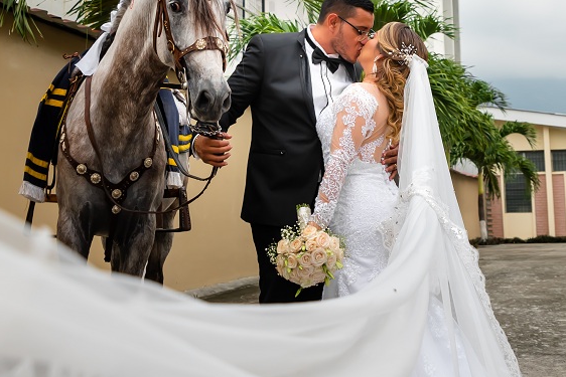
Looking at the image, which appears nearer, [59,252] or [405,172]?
[59,252]

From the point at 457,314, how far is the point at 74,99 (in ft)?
7.46

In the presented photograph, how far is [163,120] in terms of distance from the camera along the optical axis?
3.86 metres

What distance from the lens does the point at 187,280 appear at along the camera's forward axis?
28.5 feet

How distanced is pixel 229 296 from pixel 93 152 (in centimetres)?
549

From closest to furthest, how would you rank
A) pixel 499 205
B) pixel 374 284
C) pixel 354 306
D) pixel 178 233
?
pixel 354 306 → pixel 374 284 → pixel 178 233 → pixel 499 205

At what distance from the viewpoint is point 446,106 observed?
964 centimetres

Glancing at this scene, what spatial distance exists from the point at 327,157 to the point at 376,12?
21.1 feet

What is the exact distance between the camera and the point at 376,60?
330cm

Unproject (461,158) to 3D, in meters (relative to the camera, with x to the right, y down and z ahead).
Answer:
(5.03, -0.85, 19.58)

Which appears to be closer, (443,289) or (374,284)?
(374,284)

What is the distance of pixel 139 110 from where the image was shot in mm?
3403

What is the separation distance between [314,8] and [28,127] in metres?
3.02

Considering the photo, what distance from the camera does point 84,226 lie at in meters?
3.45

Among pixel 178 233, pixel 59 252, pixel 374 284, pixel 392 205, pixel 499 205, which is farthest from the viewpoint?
pixel 499 205

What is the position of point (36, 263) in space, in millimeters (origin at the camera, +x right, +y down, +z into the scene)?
(-333, 101, 964)

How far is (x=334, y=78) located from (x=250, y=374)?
99.3 inches

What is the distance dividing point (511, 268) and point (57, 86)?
10.8 m

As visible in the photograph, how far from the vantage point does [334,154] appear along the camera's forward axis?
3033 millimetres

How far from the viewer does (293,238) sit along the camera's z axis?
290cm

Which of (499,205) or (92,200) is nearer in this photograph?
(92,200)

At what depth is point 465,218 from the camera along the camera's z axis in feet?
85.8

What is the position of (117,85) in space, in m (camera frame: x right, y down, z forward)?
(-0.80, -0.50, 3.39)
